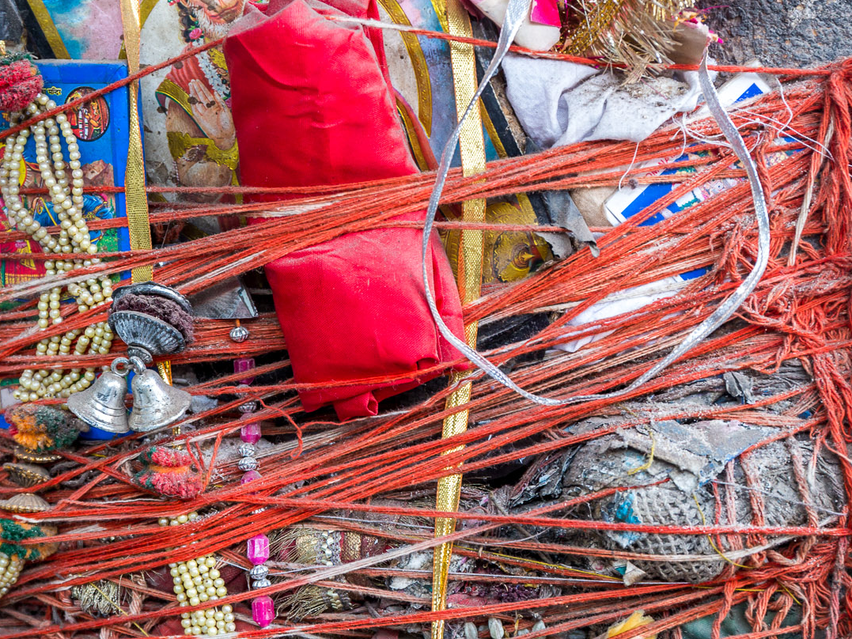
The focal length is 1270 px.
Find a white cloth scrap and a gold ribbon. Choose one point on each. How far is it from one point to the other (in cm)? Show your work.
White cloth scrap: at (592, 102), depth ≈ 58.6 cm
Gold ribbon: at (465, 288), depth ≈ 57.9 cm
Offset in the image plane ≈ 10.5 cm
Depth offset = 58.6 - 57.9 = 0.7 cm
Distance = √(offset in the image plane² + depth offset²) = √(10.5² + 0.7²) = 10.5 cm
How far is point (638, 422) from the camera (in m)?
0.55
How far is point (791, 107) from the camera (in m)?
0.58
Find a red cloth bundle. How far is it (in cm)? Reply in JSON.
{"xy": [337, 144], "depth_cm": 55.4}
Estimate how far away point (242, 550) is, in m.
0.56
